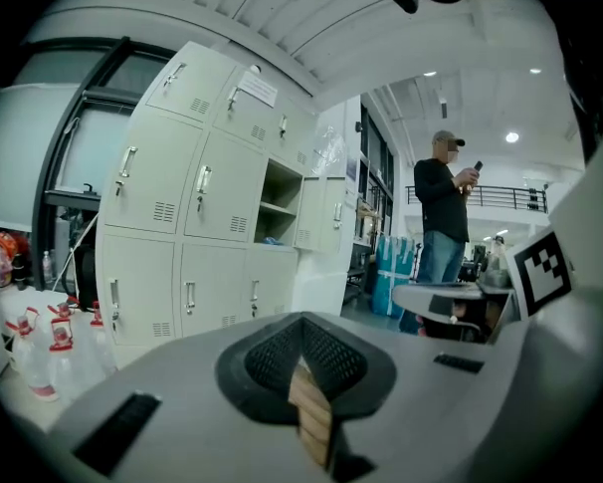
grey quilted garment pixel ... not in view
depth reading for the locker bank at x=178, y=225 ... 17.4 inches
